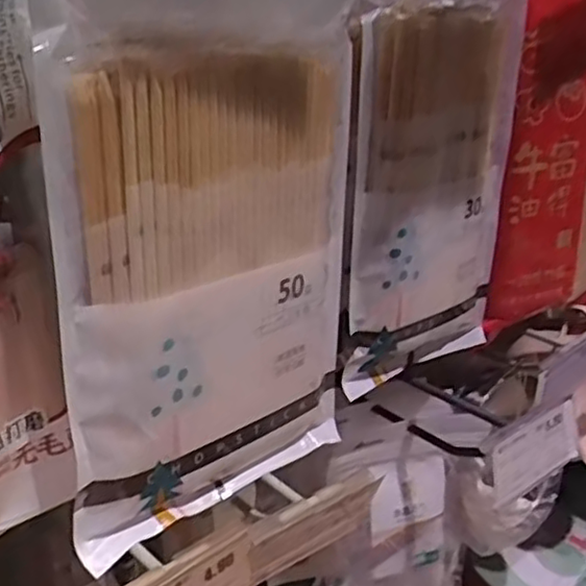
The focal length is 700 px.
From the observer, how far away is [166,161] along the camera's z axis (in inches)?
11.06

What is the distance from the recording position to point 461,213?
440 mm

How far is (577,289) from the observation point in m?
0.57

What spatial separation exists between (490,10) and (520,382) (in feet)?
1.10

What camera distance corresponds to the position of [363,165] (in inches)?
15.29

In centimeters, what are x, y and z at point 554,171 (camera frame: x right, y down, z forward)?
(18.2, -8.4, 48.8)

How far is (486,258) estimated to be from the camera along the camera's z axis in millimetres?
497

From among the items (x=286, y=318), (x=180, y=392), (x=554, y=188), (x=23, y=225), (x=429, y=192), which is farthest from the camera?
(x=554, y=188)

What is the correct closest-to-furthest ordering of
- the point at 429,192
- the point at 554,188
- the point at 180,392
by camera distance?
the point at 180,392, the point at 429,192, the point at 554,188

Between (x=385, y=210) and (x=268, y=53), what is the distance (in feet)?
0.42

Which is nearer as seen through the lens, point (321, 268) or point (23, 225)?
point (23, 225)

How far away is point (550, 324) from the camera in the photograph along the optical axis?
26.42 inches

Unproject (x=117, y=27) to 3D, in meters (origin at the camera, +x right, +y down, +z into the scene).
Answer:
(-0.066, -0.099, 0.260)

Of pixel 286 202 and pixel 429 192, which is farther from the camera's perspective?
pixel 429 192

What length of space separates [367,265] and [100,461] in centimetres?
18.8

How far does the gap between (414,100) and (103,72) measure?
0.18 m

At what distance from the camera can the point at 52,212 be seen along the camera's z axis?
0.866ft

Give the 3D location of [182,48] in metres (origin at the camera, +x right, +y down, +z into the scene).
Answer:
(-0.043, -0.096, 0.274)

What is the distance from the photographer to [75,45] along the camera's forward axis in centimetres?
25.3

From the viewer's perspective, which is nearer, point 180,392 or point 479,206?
point 180,392

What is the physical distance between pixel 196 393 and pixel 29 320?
83 millimetres

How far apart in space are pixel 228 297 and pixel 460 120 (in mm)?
182

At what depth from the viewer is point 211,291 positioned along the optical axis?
0.32m
